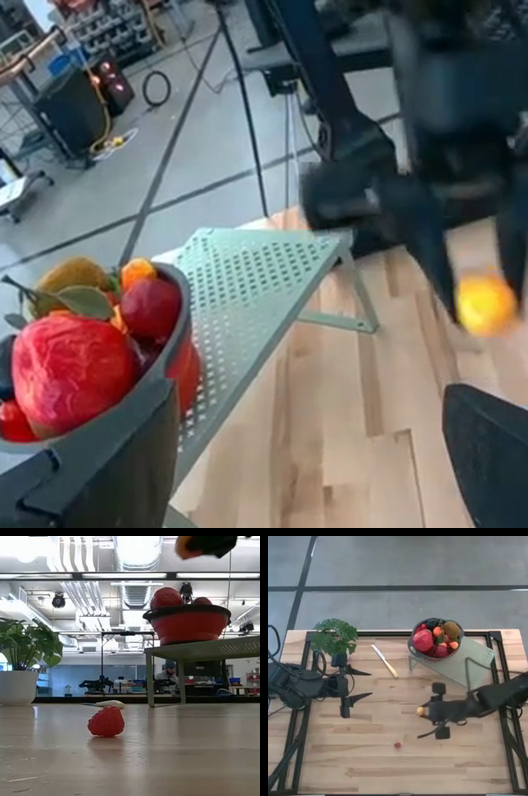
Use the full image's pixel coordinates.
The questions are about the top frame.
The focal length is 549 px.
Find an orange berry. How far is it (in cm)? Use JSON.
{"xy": [486, 304], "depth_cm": 28.5}
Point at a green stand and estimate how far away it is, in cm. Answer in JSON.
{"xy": [258, 312], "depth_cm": 51.2}
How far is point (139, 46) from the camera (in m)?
5.212
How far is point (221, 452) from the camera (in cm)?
59.3
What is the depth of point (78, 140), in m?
4.423
